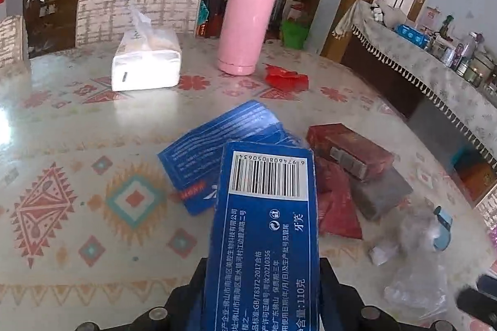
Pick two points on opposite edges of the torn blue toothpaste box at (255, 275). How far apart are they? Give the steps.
True size ≈ 4.6 cm
Edges: (206, 272), (319, 280)
Apparent size = sqrt((319 - 206)^2 + (280 - 272)^2) = 113 px
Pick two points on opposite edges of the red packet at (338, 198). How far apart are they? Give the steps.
True size ≈ 6.4 cm
Edges: (337, 163), (340, 236)
Apparent size = sqrt((340 - 337)^2 + (236 - 163)^2) = 73 px
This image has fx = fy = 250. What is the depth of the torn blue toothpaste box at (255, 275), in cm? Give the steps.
Depth = focal length * true size / apparent size = 250 * 4.6 / 113 = 10.2 cm
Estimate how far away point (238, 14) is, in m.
0.294
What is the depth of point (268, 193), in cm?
11.6
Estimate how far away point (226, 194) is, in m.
0.113
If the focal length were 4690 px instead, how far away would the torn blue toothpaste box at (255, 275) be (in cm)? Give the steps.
Depth = focal length * true size / apparent size = 4690 * 4.6 / 113 = 190.9 cm
